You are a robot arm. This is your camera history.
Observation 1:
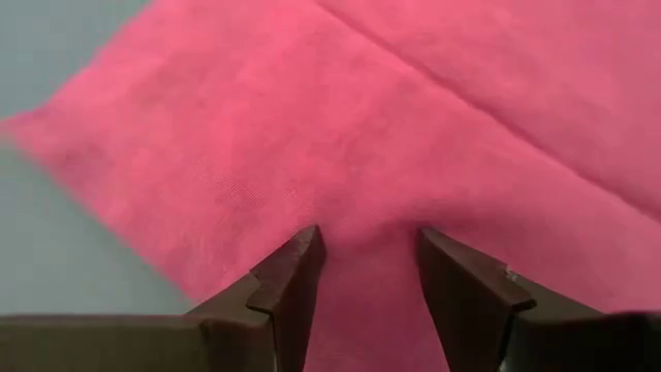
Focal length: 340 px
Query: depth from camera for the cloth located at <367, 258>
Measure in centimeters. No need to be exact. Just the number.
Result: 11
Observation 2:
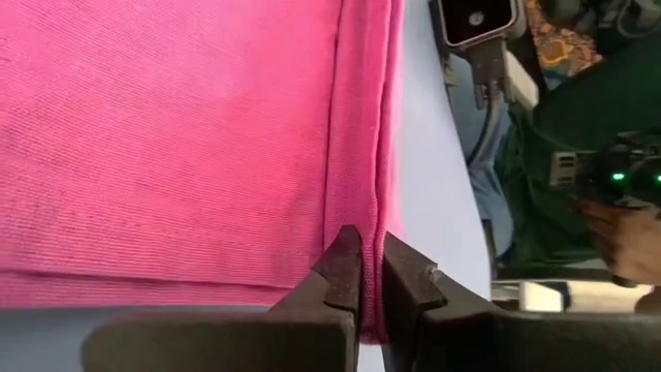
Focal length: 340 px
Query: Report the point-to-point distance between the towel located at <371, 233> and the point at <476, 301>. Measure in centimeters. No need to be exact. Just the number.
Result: 4
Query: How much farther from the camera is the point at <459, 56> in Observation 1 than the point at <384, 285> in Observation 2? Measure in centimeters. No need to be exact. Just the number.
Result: 4
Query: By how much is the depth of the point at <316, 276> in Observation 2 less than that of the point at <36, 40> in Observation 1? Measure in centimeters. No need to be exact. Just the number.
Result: 5
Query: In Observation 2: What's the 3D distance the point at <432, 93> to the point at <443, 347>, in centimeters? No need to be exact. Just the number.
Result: 18
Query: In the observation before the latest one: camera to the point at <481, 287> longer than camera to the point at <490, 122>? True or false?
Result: False.
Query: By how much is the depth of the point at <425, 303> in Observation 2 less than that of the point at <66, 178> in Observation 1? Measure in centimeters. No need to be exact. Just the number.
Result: 5
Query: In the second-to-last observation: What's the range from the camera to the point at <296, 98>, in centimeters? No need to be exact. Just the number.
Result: 12
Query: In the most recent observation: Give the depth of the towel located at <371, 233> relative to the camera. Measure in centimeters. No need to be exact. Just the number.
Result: 10
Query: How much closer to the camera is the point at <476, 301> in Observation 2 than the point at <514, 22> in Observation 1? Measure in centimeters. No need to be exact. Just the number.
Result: 6
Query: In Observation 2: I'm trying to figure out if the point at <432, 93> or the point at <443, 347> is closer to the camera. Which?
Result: point at <443, 347>
